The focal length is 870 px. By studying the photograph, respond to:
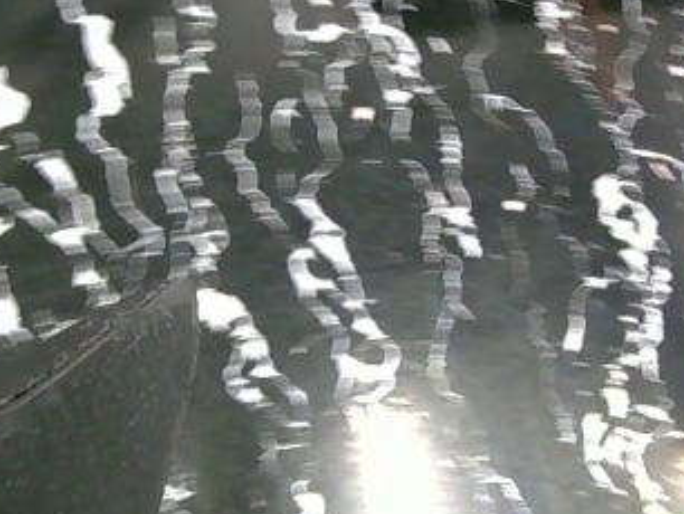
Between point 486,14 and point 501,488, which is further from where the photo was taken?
point 486,14

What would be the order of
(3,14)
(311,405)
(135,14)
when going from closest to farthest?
1. (3,14)
2. (311,405)
3. (135,14)

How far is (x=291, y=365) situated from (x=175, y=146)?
0.12m

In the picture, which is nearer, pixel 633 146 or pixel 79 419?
pixel 79 419

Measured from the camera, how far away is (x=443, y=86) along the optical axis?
453mm

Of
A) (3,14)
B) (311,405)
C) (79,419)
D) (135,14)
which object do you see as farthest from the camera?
(135,14)

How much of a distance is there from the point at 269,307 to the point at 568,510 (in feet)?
0.56

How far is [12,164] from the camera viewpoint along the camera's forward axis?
1.362 feet

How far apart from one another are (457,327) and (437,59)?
0.14 metres

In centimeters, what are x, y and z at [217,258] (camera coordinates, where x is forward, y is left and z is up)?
(41.7, 5.6, 0.0)

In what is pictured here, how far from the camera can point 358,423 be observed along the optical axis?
0.41 m

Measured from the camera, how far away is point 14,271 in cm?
40.4

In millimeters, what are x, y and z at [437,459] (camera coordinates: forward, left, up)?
(409, -45, -94)

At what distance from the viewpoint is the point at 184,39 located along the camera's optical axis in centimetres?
44.0

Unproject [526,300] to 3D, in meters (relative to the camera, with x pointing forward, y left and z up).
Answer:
(0.432, -0.093, -0.022)

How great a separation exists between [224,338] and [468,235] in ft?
0.42

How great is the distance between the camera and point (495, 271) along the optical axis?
0.43 metres

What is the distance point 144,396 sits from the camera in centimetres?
12.8

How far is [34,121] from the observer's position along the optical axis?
421mm

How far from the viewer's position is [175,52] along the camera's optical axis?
438mm

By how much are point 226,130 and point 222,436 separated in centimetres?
14.4

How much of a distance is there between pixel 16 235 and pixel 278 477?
0.16 meters
